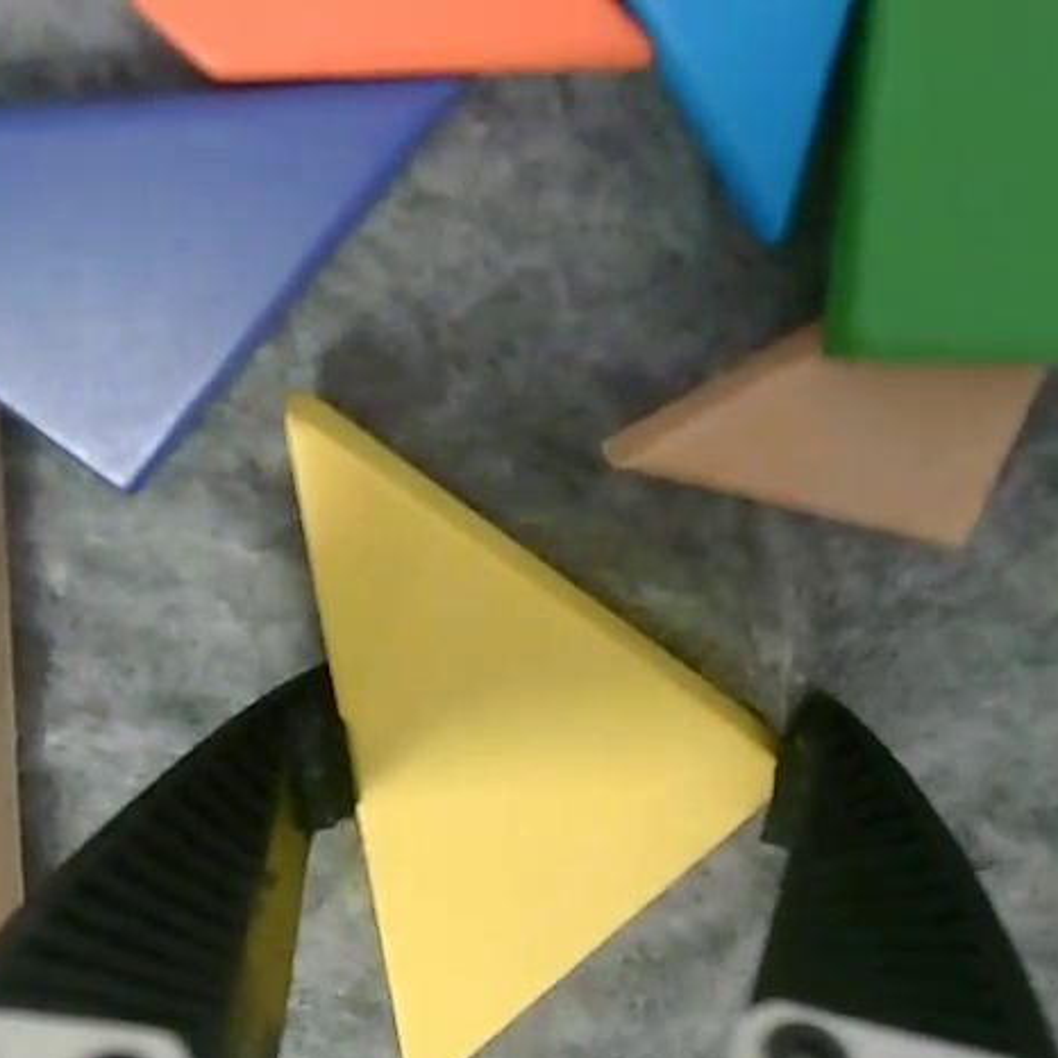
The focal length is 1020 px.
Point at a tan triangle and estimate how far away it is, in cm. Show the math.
Pixel: (845, 432)
Edges: (799, 512), (835, 359)
Size in the image = √((835 − 799)² + (512 − 359)²) = 157 px
Physical size ≈ 1.5 cm
Depth = focal length × physical size ÷ size in the image = 1020 × 1.5 ÷ 157 = 9.7 cm
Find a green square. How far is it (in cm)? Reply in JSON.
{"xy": [1015, 171], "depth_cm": 7.7}
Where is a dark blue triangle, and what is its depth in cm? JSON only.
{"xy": [87, 230], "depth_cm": 8.8}
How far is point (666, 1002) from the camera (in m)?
0.140
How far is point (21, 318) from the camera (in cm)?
9.1
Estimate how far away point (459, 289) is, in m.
0.098
